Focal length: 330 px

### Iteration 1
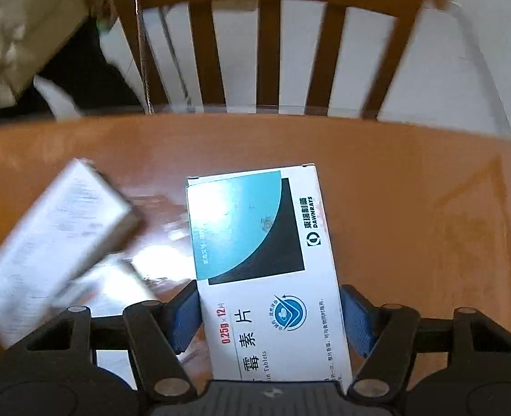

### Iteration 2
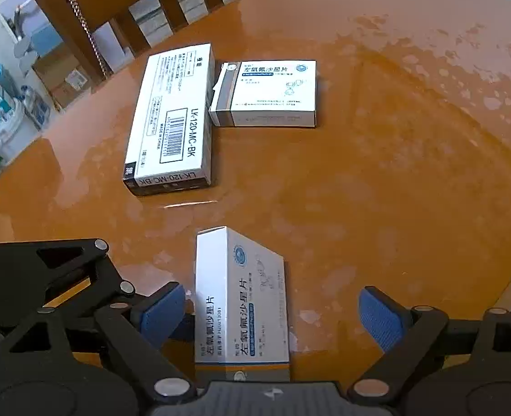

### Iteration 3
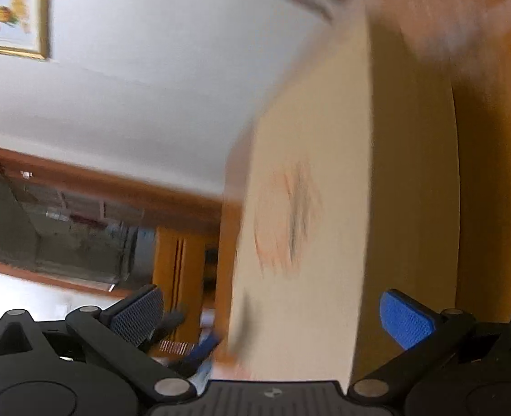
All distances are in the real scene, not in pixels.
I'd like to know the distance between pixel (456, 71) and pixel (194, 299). 85.9 cm
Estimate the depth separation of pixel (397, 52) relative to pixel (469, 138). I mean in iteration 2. 5.5 cm
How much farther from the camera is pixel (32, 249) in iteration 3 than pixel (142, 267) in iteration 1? 277.4 cm
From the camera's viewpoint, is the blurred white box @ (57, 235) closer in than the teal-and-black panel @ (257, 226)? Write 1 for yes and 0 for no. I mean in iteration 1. 0
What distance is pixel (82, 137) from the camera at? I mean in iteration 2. 31.2 cm
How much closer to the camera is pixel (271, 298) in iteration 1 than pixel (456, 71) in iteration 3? 14.8 cm
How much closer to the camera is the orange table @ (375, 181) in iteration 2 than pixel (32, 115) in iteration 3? 138.4 cm
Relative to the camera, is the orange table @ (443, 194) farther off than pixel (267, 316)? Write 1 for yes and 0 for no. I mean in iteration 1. 1
